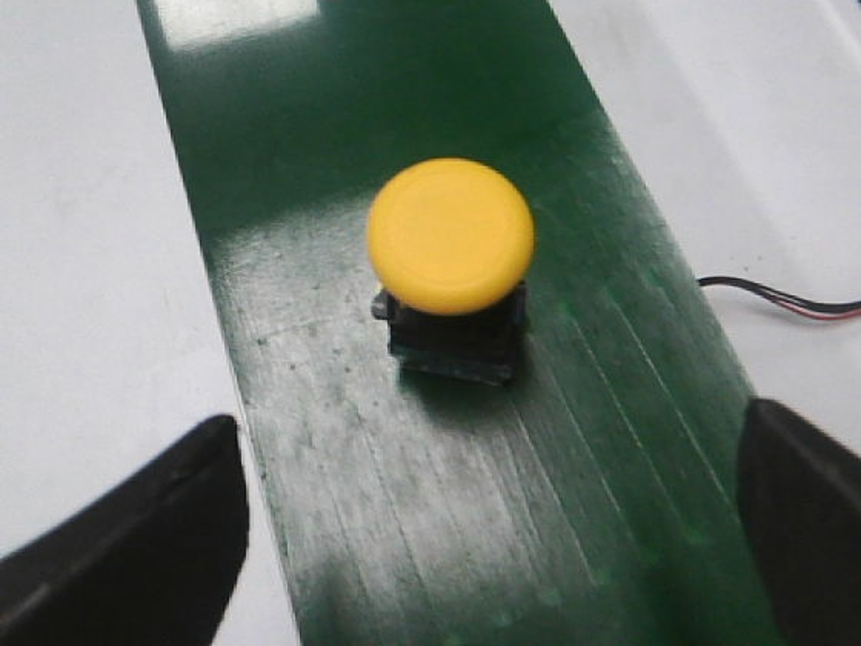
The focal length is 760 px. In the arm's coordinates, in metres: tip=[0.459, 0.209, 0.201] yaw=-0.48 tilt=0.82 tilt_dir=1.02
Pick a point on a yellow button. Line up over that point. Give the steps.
Yellow button: pixel (449, 222)
Where the gripper would land: (476, 542)
Gap right in the picture: about -0.009 m
Gap up in the picture: about 0.057 m
Picture right, in the arm's axes = (cos(yaw), sin(yaw)) = (cos(-0.48), sin(-0.48)) = (0.887, -0.462)
Picture up, in the arm's axes = (-sin(yaw), cos(yaw)) = (0.462, 0.887)
Move = gap right * picture right + gap up * picture up = -0.009 * (0.887, -0.462) + 0.057 * (0.462, 0.887) = (0.018, 0.055) m
Target = tip + move = (0.459, 0.209) + (0.018, 0.055) = (0.477, 0.264) m
Distance to move = sqrt(0.018^2 + 0.055^2) = 0.058 m
Lined up before the move (within 0.02 m)? 0.058 >= 0.02, so no
